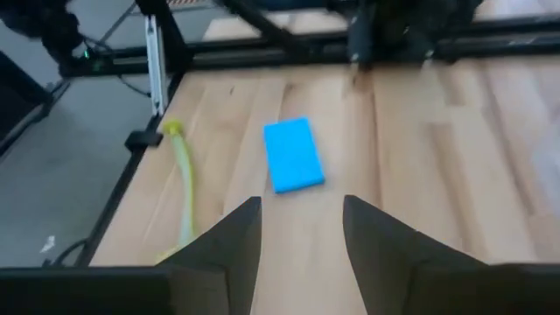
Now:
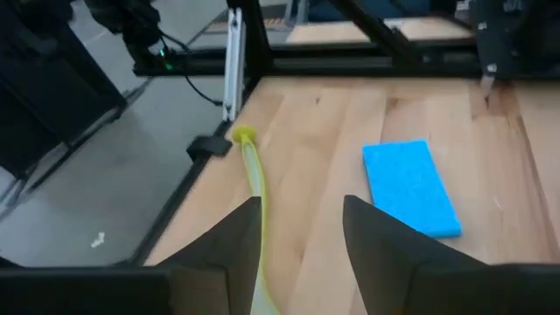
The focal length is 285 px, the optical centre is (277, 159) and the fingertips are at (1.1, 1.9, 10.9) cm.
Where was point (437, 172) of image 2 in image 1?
[313, 141]
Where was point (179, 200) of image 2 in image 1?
[121, 193]
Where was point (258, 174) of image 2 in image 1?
[186, 159]
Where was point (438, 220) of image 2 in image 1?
[309, 174]
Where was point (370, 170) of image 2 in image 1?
[268, 144]
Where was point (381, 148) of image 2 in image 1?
[278, 126]
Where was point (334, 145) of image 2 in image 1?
[245, 128]
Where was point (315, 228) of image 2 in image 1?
[230, 193]
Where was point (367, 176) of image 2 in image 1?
[266, 149]
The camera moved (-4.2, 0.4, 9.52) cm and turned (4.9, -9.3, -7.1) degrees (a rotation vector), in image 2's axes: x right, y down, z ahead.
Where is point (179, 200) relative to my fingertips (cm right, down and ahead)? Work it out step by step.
In image 1: (121, 193)
Lens distortion: small
Corrected for the turn = (121, 193) rotated by (-4.9, 9.3, 7.1) degrees = (171, 199)
Parallax in x = 171 - 179 = -8 px, too small to triangulate
Depth ≈ 31.9 cm
Right of the camera = (x - centre x) · depth / focal length = (179 - 277) · 31.9 / 285 = -11.0 cm
Down from the camera = (y - centre y) · depth / focal length = (200 - 159) · 31.9 / 285 = 4.6 cm
From the fingertips = (right, down, depth) - fingertips = (-11.0, 4.6, 31.9) - (1.1, 1.9, 10.9) = (-12.1, 2.7, 21.0) cm
Between the fingers? no
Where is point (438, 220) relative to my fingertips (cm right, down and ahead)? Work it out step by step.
In image 1: (309, 174)
Lens distortion: small
Corrected for the turn = (309, 174) rotated by (-4.9, 9.3, 7.1) degrees = (354, 206)
Parallax in x = 354 - 438 = -84 px
Pixels from centre = 354 - 277 = 77 px
Depth = (focal length · move right - pixels from centre · move ahead) / parallax = (285 · (-4.2) - 77 · 9.52) / (-84) = (-1197 - 733.04) / (-84) = -1930.04 / (-84) = 23.0 cm
Right of the camera = (x - centre x) · depth / focal length = (438 - 277) · 23.0 / 285 = 13.0 cm
Down from the camera = (y - centre y) · depth / focal length = (220 - 159) · 23.0 / 285 = 4.9 cm
From the fingertips = (right, down, depth) - fingertips = (13.0, 4.9, 23.0) - (1.1, 1.9, 10.9) = (11.9, 3.0, 12.1) cm
Between the fingers? no
